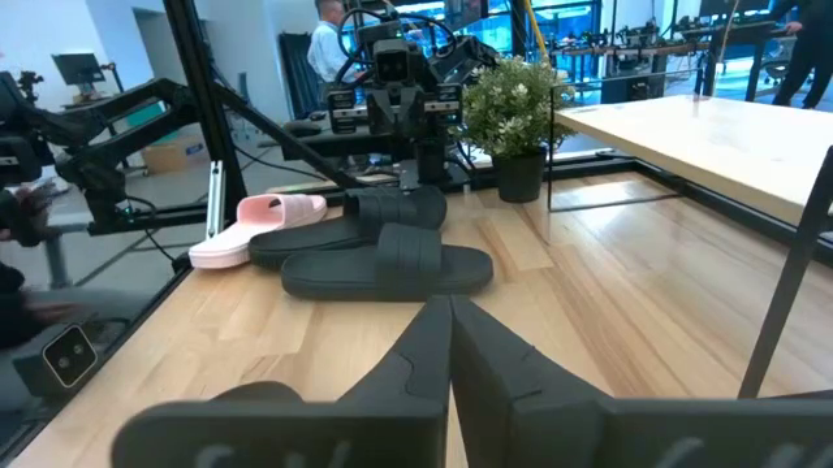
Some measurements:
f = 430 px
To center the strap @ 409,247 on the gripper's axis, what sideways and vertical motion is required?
0.7in to the left, 4.3in down
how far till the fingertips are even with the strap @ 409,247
12.4in
